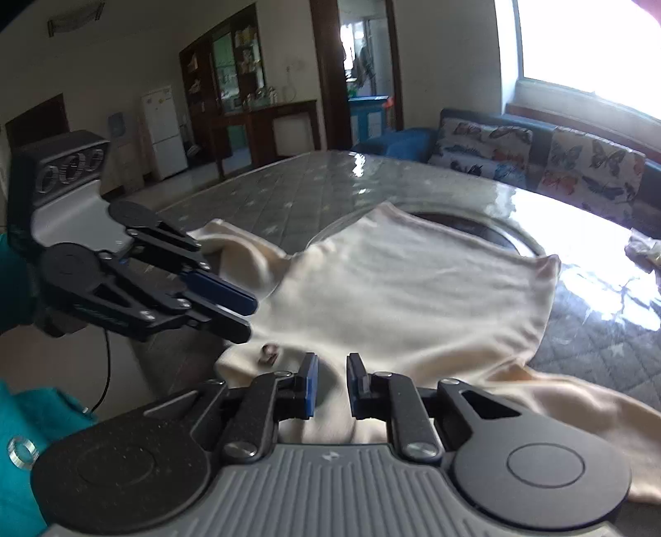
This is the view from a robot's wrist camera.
Tell me how much more distant the point @ (537,161) is than the garment @ (413,298). Answer: Depth difference is 3.6 feet.
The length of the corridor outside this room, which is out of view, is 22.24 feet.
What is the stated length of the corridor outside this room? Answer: 22.24 feet
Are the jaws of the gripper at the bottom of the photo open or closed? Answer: The jaws of the gripper are open, with a gap between them.
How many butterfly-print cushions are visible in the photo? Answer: Two cushions
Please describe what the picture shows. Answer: The picture shows two black and grey grippers near a piece of cream fabric on a shiny, quilt-patterned table, with a living area in the background.
